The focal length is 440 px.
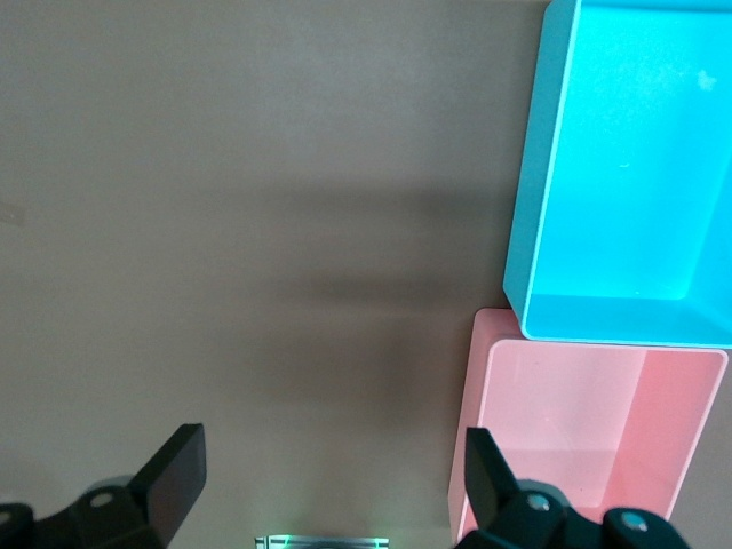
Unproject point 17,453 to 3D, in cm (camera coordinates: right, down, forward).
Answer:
(-47.4, 23.9, 59.2)

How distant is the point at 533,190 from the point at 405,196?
133 mm

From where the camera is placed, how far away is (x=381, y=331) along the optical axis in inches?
21.05

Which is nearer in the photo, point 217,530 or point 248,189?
point 248,189

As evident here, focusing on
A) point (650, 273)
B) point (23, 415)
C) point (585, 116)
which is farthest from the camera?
point (23, 415)

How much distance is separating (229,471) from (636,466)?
53.2 cm

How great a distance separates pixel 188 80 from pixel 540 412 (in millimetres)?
566

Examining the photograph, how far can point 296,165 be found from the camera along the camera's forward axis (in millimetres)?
472

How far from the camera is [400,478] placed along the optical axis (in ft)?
1.992

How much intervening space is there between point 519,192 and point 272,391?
0.379 m

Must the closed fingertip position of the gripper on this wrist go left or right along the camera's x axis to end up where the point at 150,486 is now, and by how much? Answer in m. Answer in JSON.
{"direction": "left", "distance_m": 0.046}

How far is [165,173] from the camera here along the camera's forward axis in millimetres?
474

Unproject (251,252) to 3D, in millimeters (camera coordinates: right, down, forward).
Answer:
(-134, -27, 502)

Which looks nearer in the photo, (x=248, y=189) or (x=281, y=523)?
(x=248, y=189)

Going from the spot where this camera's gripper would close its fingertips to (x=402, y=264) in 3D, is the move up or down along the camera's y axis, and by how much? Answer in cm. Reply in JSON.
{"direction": "up", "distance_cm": 7.3}

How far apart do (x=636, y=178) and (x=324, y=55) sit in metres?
0.356

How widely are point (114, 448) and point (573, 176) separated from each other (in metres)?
0.668

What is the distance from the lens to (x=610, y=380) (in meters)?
0.556

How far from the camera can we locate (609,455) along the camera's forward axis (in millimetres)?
594

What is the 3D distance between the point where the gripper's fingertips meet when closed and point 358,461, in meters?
0.473

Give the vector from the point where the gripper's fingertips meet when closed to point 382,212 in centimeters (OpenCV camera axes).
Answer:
(2.6, -13.0, 32.4)

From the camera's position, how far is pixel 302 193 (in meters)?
0.481

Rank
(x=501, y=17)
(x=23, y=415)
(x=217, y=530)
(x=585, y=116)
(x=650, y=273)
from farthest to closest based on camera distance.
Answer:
1. (x=217, y=530)
2. (x=23, y=415)
3. (x=650, y=273)
4. (x=585, y=116)
5. (x=501, y=17)

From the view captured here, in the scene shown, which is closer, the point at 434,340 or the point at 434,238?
the point at 434,238

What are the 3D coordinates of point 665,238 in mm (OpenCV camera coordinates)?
(337, -43, 498)

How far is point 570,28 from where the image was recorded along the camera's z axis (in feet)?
1.162

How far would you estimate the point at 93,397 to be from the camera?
56.4cm
